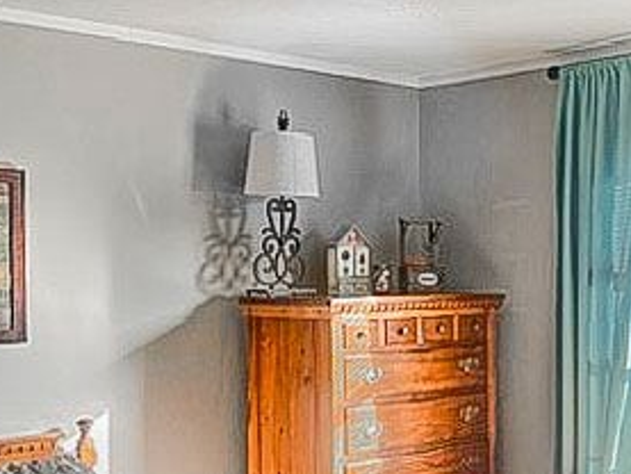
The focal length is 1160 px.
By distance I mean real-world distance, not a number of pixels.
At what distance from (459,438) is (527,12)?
1824 millimetres

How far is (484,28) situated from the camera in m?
4.47

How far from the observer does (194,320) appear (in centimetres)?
477

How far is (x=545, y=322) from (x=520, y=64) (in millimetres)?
1136

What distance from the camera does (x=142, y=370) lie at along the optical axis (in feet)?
15.1

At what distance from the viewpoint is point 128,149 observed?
460 centimetres

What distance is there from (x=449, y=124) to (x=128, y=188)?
5.38 feet

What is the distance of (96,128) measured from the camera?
452cm

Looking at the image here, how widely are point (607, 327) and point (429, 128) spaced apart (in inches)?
57.6

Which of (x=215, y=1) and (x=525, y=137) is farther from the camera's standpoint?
(x=525, y=137)

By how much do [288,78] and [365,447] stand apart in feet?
5.38

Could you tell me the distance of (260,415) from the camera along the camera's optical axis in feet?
15.7

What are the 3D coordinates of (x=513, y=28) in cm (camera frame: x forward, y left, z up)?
(447, -76, 80)

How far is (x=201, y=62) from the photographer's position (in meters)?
4.83

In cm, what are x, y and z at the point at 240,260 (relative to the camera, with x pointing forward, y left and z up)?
(494, 31, -10)

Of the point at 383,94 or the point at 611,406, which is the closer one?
the point at 611,406

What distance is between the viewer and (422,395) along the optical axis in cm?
478

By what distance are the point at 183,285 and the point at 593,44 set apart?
6.36ft

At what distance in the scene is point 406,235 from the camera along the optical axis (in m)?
5.29

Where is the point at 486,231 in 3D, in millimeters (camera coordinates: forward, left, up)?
(5281, -782, 27)
